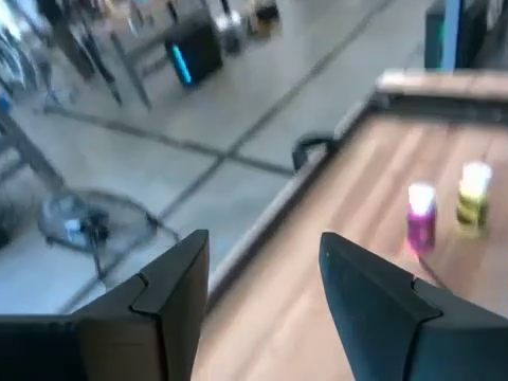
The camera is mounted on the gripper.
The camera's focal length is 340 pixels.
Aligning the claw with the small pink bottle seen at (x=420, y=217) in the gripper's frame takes 220 mm to the right and 118 mm down.
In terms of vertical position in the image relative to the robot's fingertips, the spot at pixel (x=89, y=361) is further down.
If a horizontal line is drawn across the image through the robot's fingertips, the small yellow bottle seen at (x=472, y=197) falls above it.
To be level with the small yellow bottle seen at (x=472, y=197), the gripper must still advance 301 mm.
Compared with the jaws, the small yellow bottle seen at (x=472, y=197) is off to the right.
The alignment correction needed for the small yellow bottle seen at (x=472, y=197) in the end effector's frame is 285 mm to the right and 94 mm down.
